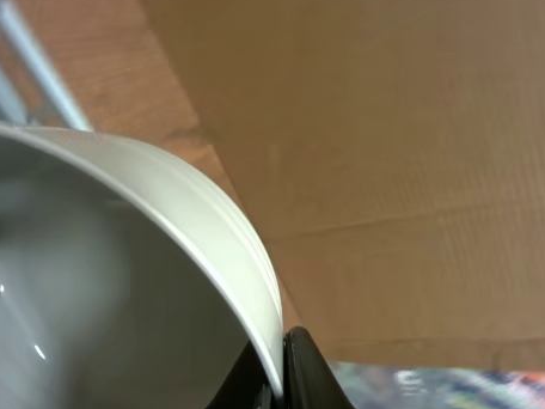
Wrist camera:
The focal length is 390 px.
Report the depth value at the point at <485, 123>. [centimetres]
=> 34.7cm
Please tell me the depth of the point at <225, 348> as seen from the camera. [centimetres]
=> 12.9cm
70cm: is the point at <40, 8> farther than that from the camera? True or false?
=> false
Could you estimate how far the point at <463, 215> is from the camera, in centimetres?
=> 39.5cm
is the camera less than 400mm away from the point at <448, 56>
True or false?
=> true
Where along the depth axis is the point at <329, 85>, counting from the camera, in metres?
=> 0.386m
